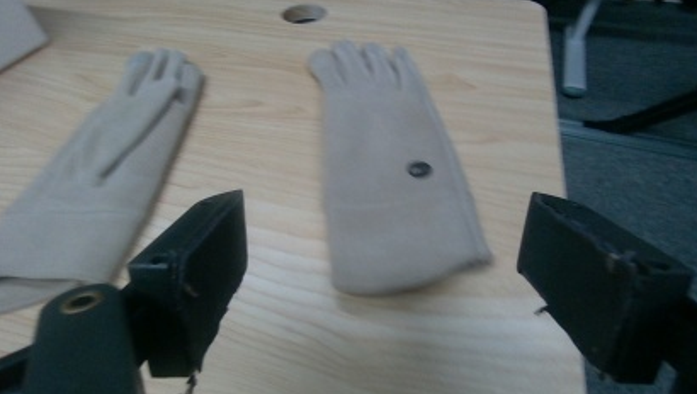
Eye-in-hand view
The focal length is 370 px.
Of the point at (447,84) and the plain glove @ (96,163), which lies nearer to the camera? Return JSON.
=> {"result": "plain glove @ (96,163)"}
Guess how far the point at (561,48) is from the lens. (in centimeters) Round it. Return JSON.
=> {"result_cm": 147}
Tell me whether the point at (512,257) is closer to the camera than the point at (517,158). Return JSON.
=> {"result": true}
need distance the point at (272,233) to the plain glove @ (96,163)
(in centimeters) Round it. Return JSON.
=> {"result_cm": 14}
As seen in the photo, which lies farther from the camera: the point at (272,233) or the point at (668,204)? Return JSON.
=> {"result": "point at (668,204)"}
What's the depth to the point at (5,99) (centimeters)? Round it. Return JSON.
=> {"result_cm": 32}
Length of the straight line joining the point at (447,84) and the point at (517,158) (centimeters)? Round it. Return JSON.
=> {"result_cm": 10}
